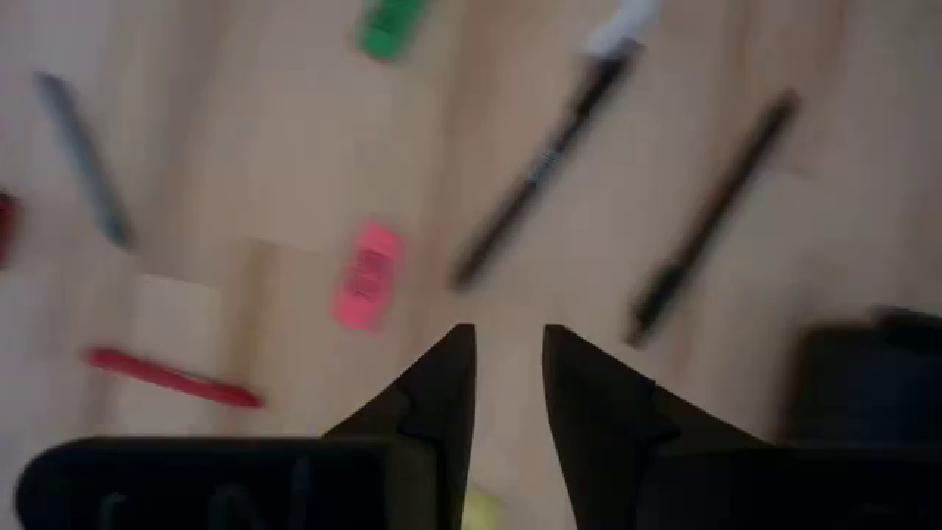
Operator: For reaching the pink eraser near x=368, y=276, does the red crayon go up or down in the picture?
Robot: Up.
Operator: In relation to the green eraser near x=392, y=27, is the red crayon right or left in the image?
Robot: Left.
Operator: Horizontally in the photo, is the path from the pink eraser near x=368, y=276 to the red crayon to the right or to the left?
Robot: Left.
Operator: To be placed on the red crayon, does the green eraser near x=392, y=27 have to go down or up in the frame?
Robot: Down.
